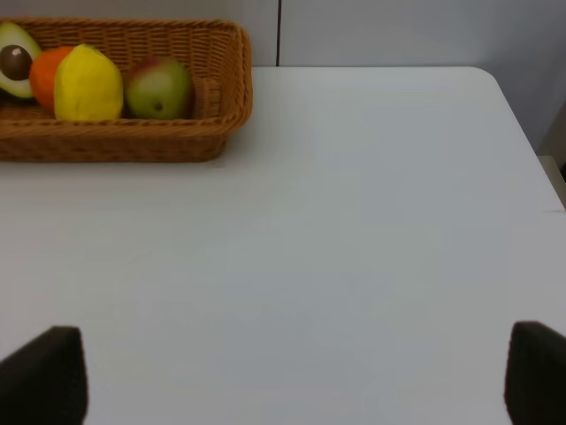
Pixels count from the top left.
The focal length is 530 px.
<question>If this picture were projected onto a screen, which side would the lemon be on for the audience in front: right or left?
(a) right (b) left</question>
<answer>(b)</answer>
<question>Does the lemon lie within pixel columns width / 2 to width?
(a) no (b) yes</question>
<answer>(a)</answer>
